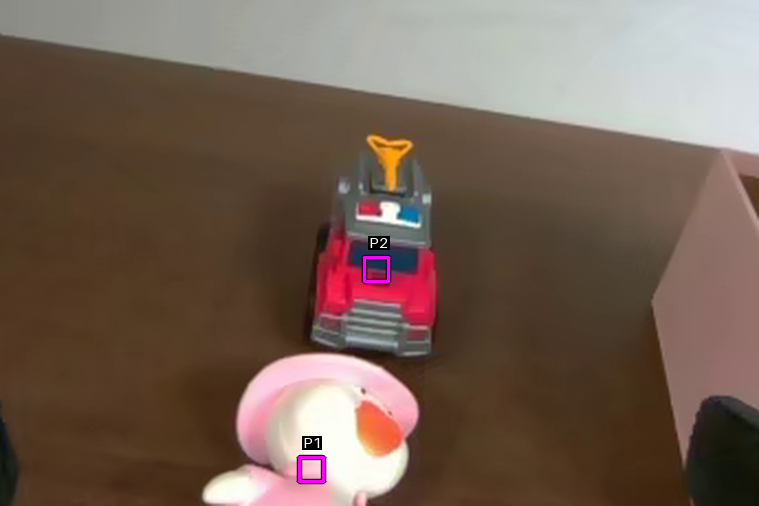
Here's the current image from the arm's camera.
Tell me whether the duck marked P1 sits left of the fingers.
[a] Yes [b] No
a
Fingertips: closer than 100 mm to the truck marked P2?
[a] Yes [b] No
b
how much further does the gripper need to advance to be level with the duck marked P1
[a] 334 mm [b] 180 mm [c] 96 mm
c
